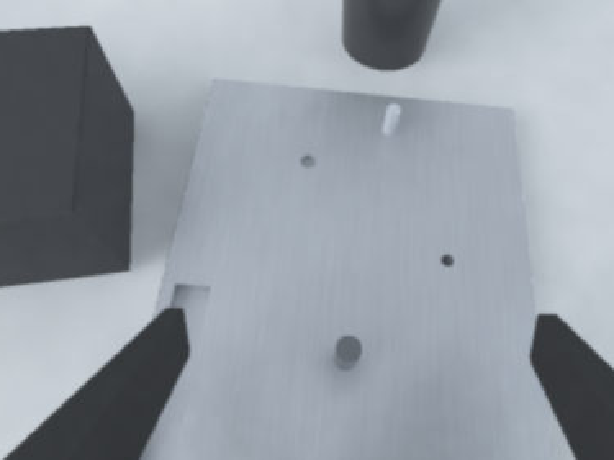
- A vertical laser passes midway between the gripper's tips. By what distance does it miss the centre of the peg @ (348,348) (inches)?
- 0.1 inches
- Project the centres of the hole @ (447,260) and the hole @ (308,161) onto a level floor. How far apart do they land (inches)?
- 2.8 inches
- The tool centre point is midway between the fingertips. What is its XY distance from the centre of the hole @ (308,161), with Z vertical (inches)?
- 3.3 inches
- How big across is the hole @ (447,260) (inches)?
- 0.2 inches
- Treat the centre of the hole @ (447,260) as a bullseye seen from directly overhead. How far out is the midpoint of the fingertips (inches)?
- 2.1 inches
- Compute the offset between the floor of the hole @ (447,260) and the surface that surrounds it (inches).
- 0.3 inches
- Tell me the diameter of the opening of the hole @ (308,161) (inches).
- 0.3 inches
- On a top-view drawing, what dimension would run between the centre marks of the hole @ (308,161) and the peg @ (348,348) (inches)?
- 3.3 inches
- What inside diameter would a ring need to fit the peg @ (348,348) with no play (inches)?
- 0.3 inches
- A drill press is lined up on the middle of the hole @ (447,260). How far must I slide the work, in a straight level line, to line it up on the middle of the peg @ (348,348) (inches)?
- 2.2 inches
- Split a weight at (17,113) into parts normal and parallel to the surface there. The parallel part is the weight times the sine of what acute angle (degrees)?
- 0°
